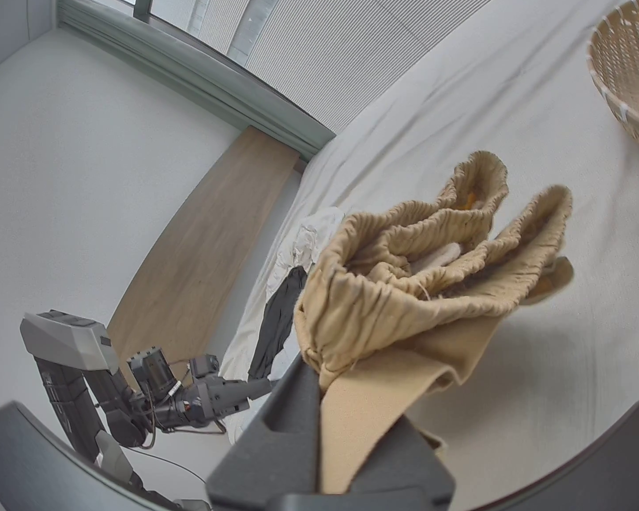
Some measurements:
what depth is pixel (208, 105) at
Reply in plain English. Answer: I'd estimate 118.5 cm.
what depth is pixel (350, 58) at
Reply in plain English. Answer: I'd estimate 89.5 cm.
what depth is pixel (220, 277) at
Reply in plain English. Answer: I'd estimate 97.0 cm.
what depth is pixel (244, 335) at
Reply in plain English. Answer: I'd estimate 81.4 cm.
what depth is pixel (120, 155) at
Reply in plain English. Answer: I'd estimate 88.2 cm.
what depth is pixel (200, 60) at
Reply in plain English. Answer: I'd estimate 91.1 cm.
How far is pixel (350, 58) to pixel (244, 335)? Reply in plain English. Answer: I'd say 135.1 cm.
